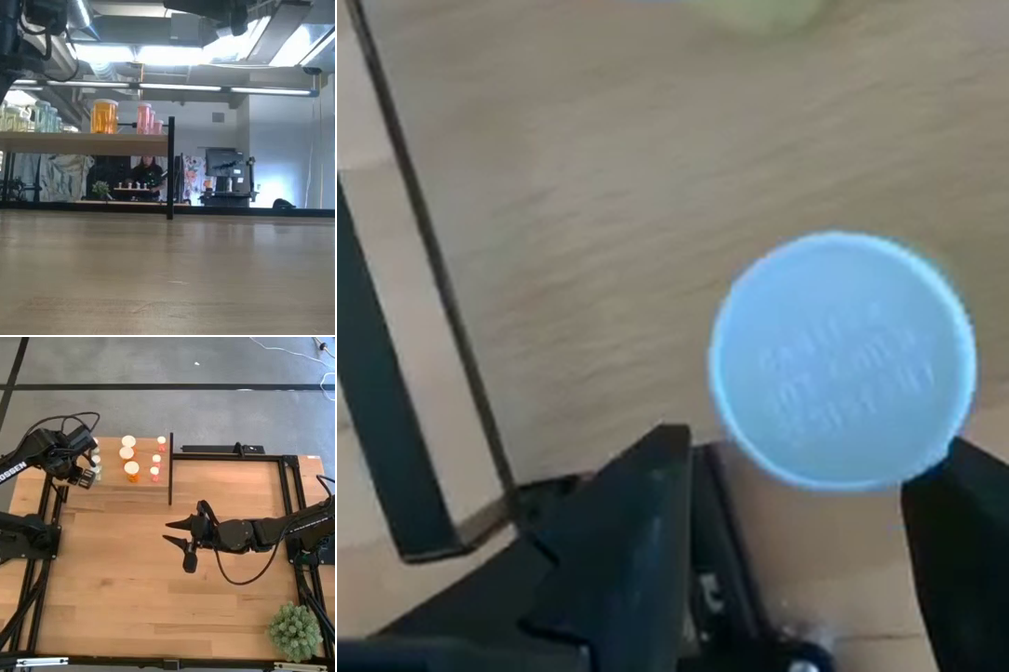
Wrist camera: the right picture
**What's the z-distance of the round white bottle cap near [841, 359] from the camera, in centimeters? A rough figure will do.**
about 8 cm

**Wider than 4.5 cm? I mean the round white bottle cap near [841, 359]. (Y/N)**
N

